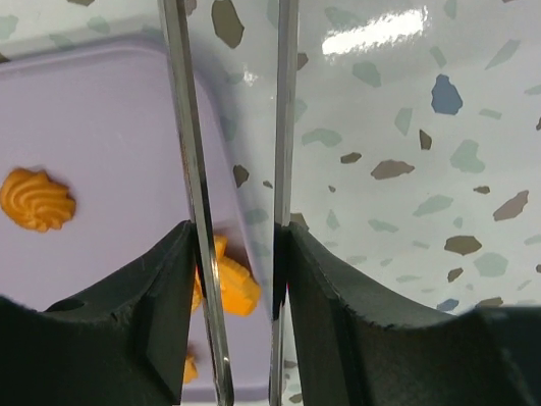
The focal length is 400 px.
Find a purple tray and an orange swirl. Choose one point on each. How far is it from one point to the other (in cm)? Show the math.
Purple tray: at (86, 114), depth ≈ 19.6 cm
Orange swirl: at (34, 201), depth ≈ 21.8 cm
Gap in the image plane ≈ 5.7 cm
Depth gap = 21.8 − 19.6 = 2.2 cm
Total distance = √(gap in the image plane² + depth gap²) = √(5.7² + 2.2²) = 6.1 cm
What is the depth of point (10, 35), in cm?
17.8
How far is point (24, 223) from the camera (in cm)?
22.6
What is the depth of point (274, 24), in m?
0.168
